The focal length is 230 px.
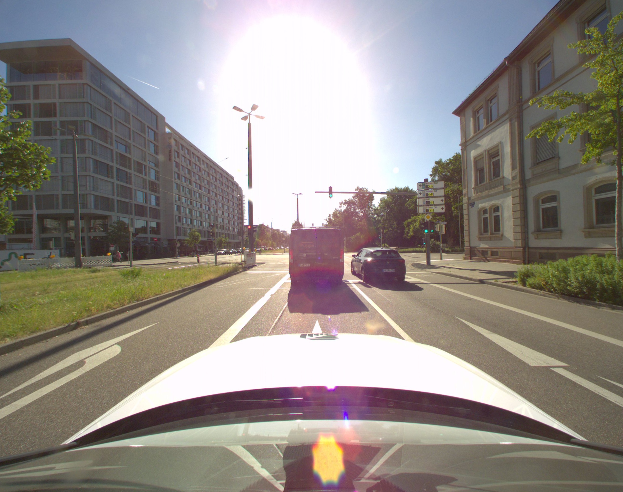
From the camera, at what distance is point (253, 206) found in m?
19.4

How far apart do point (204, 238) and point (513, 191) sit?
7719 centimetres

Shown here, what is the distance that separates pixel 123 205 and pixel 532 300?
60.4 metres

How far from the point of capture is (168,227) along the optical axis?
2308 inches

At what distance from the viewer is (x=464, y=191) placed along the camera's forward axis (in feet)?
61.6

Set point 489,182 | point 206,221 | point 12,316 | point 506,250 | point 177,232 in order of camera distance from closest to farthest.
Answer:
point 12,316 → point 506,250 → point 489,182 → point 177,232 → point 206,221

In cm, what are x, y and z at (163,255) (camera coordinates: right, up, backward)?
(-3210, -223, -4895)

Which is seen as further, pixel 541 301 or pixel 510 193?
pixel 510 193

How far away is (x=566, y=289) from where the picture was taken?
250 inches

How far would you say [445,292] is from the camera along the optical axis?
23.7 ft

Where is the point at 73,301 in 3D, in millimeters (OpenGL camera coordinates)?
(-6636, -1548, -6388)

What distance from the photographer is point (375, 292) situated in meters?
7.40

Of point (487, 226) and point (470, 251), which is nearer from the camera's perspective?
point (487, 226)

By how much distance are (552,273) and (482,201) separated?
12058mm

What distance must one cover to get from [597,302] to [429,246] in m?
32.2

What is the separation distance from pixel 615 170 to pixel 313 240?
8.58 meters

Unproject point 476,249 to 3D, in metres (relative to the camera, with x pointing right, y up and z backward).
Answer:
(12.12, -0.39, -17.54)

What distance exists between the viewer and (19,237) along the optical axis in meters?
43.8

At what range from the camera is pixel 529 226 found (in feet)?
43.8

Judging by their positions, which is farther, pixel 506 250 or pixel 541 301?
pixel 506 250

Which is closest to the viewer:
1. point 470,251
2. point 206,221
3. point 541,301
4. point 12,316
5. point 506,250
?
point 12,316

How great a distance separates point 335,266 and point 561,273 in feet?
21.4

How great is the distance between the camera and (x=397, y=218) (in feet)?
239
